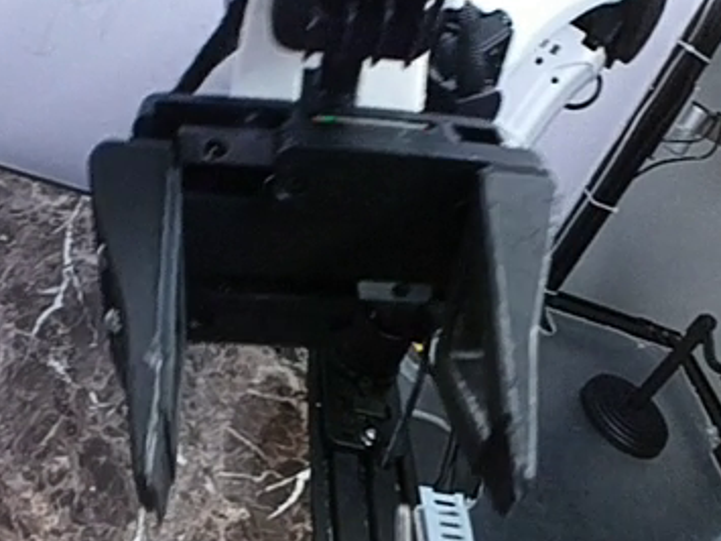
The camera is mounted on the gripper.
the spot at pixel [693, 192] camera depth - 38.4 inches
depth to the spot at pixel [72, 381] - 18.4 inches
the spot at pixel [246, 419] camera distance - 20.1 inches
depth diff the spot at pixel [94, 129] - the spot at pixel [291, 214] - 19.9 inches
